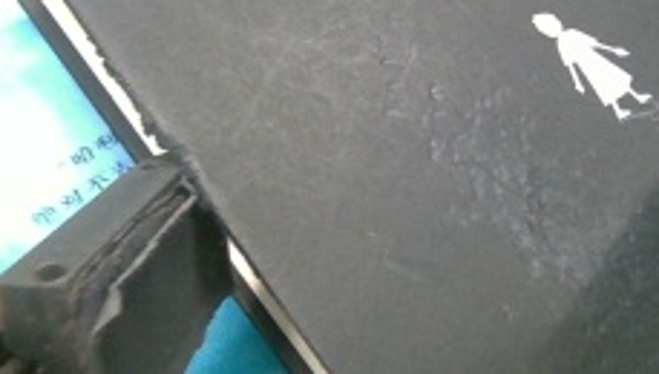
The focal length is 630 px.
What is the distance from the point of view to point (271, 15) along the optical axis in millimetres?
102

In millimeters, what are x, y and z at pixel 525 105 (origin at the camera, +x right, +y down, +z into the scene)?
(33, -14, 101)

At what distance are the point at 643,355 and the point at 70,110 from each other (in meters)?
0.126

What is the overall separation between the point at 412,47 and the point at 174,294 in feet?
0.174

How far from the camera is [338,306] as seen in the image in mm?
89

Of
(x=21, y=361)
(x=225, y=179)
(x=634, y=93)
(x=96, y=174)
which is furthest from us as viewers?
(x=96, y=174)

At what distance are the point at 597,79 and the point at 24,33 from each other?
13.1 centimetres

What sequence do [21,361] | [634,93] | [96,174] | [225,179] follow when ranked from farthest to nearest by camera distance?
[96,174] → [634,93] → [225,179] → [21,361]

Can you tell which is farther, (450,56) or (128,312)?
(450,56)

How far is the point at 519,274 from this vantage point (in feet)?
0.356

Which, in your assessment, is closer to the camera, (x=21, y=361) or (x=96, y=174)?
(x=21, y=361)

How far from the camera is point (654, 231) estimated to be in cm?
9.5

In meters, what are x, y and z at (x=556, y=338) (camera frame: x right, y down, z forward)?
(0.038, 0.025, 0.101)

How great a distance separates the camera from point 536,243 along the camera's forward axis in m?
0.110

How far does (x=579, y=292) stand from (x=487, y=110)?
36 millimetres

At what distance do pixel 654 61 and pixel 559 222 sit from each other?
4.0 cm

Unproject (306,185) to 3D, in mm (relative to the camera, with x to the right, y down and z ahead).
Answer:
(-3, 0, 94)

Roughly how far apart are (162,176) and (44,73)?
76 millimetres

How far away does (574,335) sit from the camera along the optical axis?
0.095 metres

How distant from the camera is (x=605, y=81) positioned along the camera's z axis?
12.0 cm

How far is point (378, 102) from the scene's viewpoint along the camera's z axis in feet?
0.323

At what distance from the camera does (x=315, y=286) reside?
90mm

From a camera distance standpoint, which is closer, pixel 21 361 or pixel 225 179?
pixel 21 361
